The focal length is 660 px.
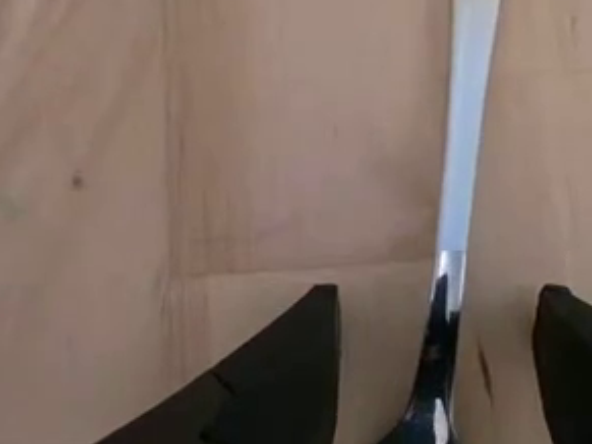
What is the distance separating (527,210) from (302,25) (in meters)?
0.052

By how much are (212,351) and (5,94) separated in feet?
0.189

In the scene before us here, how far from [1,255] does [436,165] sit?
7.5 centimetres

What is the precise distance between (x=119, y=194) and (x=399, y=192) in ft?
0.158

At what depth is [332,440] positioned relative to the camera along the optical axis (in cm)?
10.3

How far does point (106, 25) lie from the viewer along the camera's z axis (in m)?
0.121

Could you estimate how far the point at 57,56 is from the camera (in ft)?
0.398

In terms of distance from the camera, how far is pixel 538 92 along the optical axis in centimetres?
11.4

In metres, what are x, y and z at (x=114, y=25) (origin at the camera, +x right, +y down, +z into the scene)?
(-0.032, -0.035, 0.121)

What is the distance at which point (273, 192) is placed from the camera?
11.6 cm

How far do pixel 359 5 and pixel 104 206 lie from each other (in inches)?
2.25

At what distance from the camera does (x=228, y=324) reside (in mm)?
114

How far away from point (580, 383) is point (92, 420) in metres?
0.077

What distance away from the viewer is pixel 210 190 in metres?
0.116

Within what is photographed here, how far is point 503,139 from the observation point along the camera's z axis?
113 millimetres

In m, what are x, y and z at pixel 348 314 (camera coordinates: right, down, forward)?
(0.009, 0.016, 0.112)

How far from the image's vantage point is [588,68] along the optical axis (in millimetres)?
114

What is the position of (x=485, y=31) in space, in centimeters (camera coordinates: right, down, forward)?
(3.4, -3.4, 11.4)
